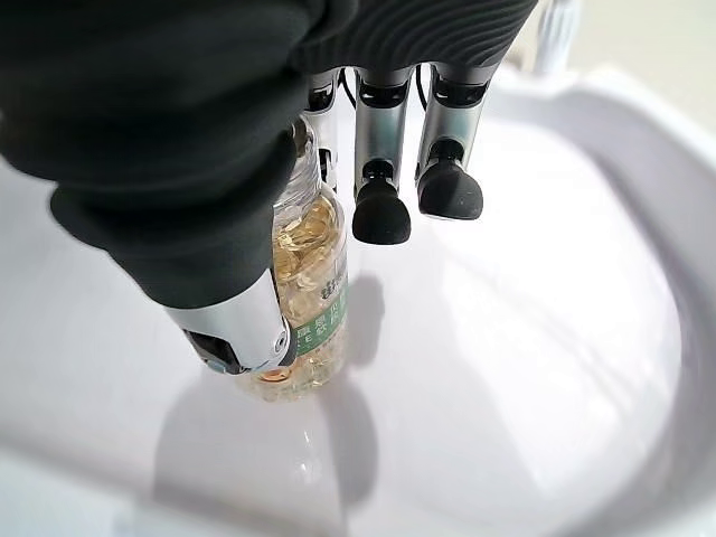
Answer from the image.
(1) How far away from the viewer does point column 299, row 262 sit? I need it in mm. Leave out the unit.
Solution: 106
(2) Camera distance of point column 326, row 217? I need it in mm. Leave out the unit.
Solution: 110
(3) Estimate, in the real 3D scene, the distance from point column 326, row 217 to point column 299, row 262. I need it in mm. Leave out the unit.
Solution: 17
